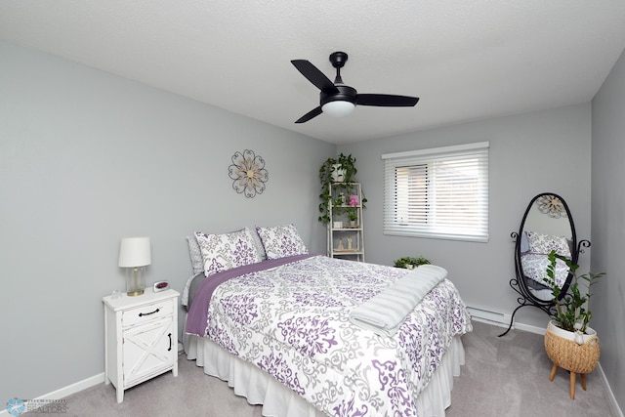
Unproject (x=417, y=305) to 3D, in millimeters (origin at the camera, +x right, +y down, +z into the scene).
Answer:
(716, 659, 1892)

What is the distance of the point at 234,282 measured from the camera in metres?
2.38

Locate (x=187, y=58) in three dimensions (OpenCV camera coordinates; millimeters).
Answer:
(-937, -1123, 2070)

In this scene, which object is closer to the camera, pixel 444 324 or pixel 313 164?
pixel 444 324

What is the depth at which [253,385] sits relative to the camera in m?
2.00

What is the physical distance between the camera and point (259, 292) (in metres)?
2.13

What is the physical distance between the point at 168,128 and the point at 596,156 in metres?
4.17

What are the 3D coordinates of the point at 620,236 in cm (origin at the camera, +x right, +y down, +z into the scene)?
(223, 21, 201)

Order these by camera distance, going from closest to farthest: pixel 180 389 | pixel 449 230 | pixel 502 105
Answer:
pixel 180 389, pixel 502 105, pixel 449 230

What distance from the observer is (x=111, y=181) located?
2330mm

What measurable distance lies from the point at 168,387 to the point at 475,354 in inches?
109

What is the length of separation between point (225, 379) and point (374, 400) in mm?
1467

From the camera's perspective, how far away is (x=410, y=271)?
264 centimetres

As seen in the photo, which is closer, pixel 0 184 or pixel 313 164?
pixel 0 184

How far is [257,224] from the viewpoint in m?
3.54

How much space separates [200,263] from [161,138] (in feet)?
4.17

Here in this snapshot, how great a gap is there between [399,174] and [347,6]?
9.69 ft

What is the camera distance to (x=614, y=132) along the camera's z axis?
215cm

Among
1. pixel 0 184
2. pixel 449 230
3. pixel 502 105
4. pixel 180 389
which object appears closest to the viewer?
pixel 0 184

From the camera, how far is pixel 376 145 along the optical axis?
4395 mm

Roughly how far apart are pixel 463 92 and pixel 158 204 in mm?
3092

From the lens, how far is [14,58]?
189 centimetres

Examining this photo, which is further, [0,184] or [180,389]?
[180,389]
